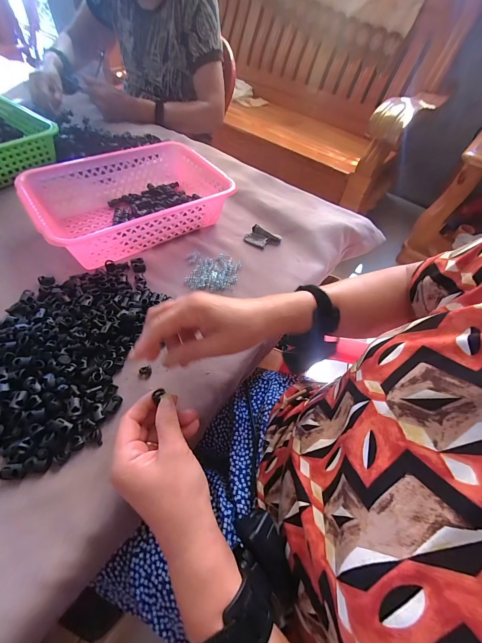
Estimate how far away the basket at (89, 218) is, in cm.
49.0
